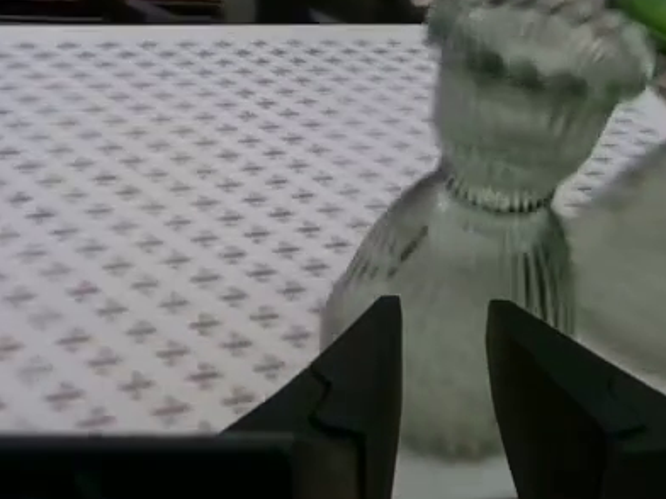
Tell me how far into the scene point x=349, y=61 sits, measured from the camera. Report lengths in centimeters. Leave out the unit. 25.1
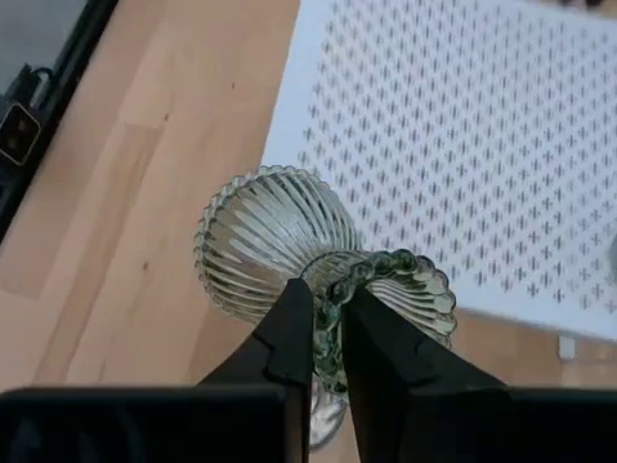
Tell me how far into the scene point x=249, y=97 sits, measured from the camera. Report lengths in centimeters. Leave out the unit. 42.2
